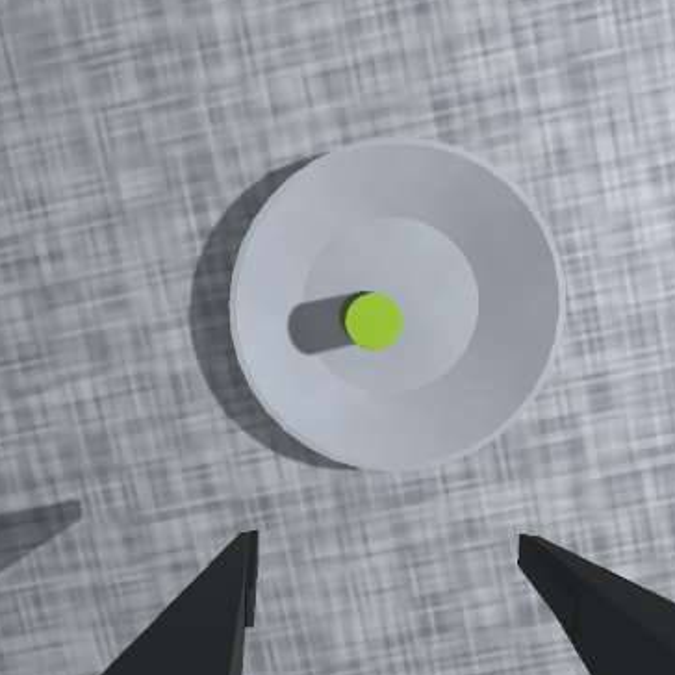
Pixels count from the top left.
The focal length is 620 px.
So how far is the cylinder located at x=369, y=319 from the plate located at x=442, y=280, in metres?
0.052 metres
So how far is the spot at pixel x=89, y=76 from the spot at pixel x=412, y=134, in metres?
0.154 metres
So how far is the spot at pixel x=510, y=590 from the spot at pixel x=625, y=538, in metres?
0.062 metres
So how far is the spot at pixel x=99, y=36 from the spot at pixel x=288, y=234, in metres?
0.130 metres
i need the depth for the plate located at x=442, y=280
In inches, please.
11.7 inches
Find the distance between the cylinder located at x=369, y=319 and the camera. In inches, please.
10.5 inches
